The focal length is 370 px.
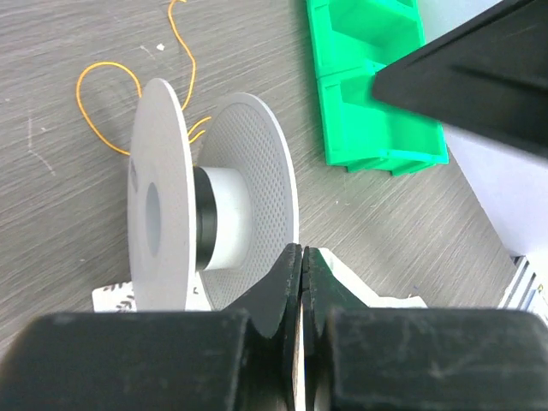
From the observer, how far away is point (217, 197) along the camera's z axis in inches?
10.39

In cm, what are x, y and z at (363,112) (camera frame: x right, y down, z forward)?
(13.8, -14.3, 55.8)

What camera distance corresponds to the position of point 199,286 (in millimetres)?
380

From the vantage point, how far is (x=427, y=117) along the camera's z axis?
5.77 inches

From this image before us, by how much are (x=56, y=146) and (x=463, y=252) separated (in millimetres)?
597

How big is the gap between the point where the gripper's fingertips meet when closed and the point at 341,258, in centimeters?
34.2

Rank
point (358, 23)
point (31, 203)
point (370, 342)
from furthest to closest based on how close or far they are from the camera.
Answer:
point (358, 23)
point (31, 203)
point (370, 342)

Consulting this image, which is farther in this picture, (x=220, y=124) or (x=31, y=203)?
(x=31, y=203)

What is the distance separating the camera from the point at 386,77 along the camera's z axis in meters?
0.153

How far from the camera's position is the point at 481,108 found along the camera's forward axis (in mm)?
134

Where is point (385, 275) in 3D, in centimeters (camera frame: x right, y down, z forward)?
(15.8, 9.8, 50.9)

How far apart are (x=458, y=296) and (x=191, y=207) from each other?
53.3cm

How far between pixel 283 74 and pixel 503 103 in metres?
0.405

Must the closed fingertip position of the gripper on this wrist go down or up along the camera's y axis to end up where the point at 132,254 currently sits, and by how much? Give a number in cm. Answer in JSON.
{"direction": "down", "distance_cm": 2.6}

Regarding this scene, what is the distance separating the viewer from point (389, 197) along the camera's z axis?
54.9cm

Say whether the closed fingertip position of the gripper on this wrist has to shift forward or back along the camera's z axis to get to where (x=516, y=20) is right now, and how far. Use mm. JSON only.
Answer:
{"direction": "back", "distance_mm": 25}

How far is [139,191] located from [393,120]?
1.400 ft

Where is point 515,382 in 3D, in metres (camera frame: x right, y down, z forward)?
(0.019, 0.014, 0.028)

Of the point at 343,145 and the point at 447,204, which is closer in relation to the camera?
the point at 343,145

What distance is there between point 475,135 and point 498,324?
126 millimetres

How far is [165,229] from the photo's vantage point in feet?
0.739

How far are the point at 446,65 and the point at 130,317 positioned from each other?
0.148m

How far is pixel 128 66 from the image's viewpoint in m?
0.402

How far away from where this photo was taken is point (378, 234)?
0.521 meters

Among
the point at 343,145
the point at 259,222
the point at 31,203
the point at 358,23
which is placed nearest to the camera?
the point at 259,222

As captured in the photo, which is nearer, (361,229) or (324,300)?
(324,300)

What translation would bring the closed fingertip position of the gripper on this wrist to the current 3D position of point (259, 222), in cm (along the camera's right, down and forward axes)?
(-2.0, -0.7, 10.9)
